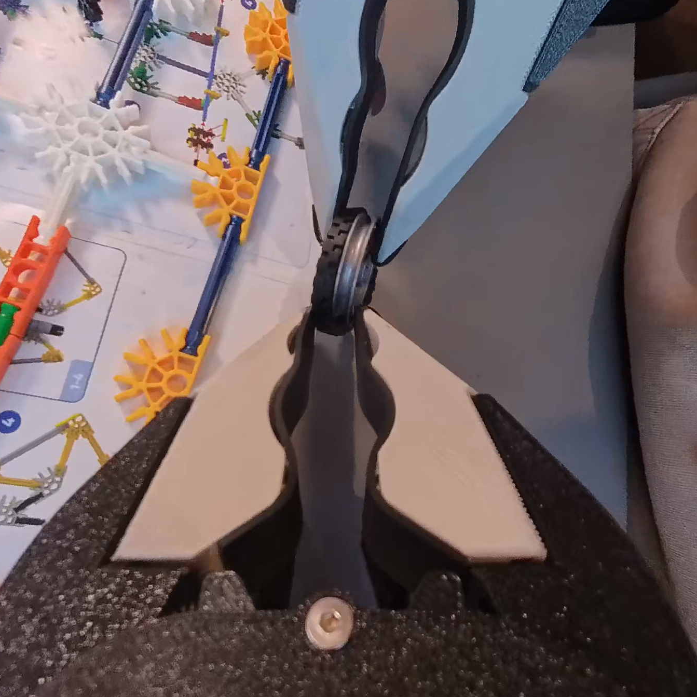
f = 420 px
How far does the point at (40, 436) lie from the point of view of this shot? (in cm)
12.7
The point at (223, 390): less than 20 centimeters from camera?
yes
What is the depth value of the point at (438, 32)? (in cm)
21.2
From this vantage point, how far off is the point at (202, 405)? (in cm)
9.2
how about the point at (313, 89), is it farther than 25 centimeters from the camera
no
